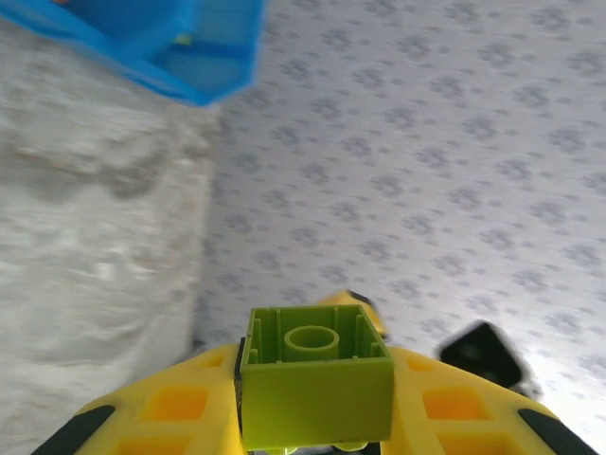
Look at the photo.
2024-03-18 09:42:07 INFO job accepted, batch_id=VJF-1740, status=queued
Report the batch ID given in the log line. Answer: The batch ID is VJF-1740.
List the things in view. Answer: Green toy brick, yellow gripper fingers, blue container, patterned surface, pale crinkled material, black object
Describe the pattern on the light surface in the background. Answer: Repeated small grey-blue floral-like motifs
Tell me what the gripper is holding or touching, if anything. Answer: The gripper is holding a green toy brick.
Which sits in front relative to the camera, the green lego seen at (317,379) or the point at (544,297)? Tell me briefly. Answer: The green lego seen at (317,379) is the nearer one.
